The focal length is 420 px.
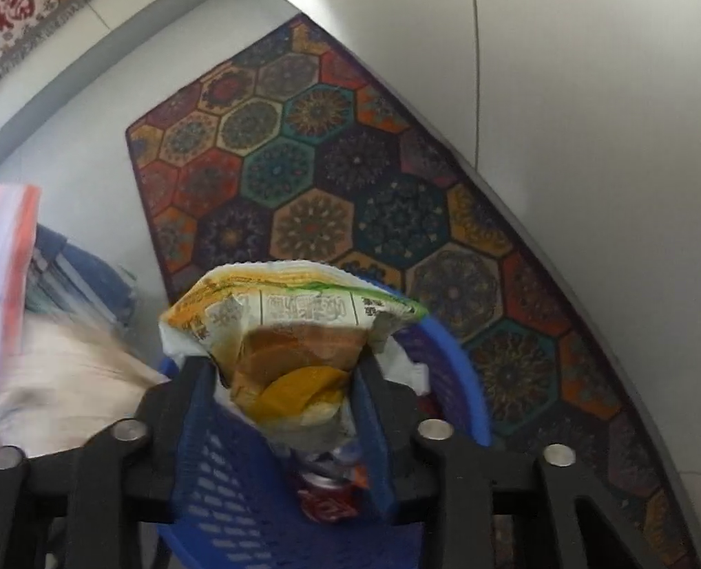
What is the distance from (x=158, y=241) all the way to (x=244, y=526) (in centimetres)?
48.8

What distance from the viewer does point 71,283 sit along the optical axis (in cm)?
44.5

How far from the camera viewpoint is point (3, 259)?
0.254 m

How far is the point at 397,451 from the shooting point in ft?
0.263

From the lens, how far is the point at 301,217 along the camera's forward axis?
60.7cm

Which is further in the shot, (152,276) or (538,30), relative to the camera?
(152,276)

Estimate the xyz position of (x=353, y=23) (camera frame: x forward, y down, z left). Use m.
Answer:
(0.482, -0.337, -0.016)

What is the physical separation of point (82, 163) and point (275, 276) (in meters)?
0.894

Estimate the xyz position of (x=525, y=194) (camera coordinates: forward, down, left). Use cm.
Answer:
(38.3, -8.2, -17.3)

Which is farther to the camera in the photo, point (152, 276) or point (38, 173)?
point (38, 173)

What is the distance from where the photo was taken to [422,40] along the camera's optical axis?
36.2 centimetres

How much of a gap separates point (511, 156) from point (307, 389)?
1.101 feet

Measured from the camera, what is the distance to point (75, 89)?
853mm

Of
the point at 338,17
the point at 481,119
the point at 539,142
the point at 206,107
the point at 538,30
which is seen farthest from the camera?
the point at 206,107

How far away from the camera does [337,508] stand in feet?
1.401

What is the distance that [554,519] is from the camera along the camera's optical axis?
5.9 centimetres

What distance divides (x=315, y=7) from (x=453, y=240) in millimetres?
409

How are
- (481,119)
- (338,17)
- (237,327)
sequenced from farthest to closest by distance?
(338,17)
(481,119)
(237,327)

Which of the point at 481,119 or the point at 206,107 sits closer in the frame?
the point at 481,119

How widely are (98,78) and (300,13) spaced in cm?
56.7

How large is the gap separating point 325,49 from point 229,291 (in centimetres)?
74.5

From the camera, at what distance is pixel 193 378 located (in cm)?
9.6

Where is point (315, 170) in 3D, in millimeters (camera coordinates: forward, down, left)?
(627, -171, 50)
